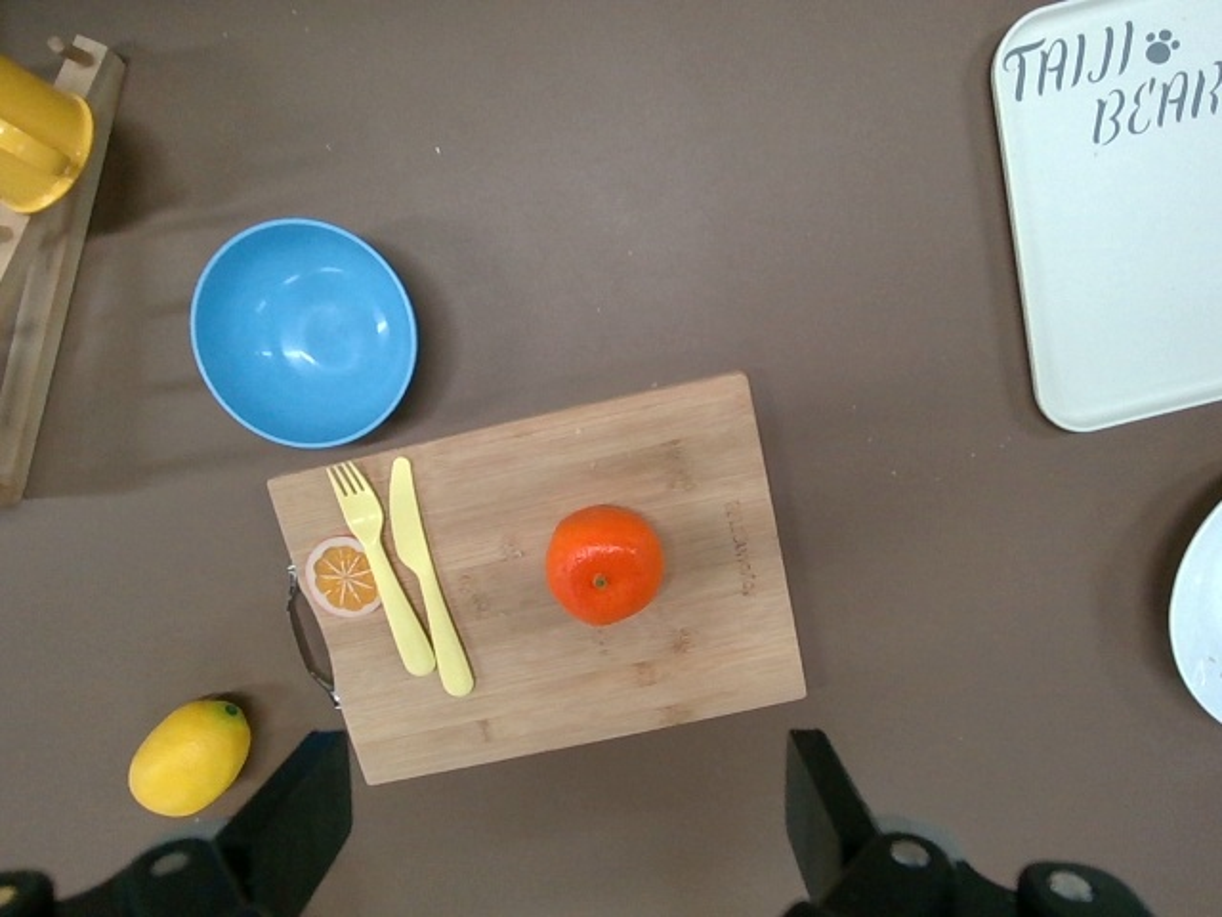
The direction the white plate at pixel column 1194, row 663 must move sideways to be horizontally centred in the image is left.
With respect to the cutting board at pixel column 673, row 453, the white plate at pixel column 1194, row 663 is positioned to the right in the frame.
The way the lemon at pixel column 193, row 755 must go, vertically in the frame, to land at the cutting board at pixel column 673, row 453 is up.
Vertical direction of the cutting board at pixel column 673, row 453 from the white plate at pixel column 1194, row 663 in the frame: up
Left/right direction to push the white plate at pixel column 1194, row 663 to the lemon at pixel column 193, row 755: left.
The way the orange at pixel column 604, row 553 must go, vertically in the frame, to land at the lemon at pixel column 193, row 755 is down.
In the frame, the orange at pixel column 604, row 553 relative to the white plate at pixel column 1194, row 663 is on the left.
